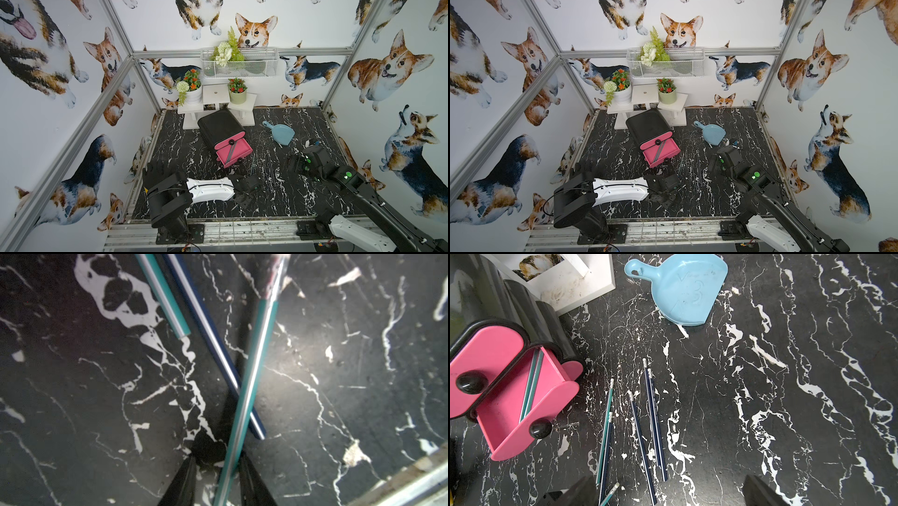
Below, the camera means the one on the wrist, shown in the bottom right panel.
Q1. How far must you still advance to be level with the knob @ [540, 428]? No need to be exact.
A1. The knob @ [540, 428]: 0.15m.

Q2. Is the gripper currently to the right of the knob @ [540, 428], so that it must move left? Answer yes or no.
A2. Yes.

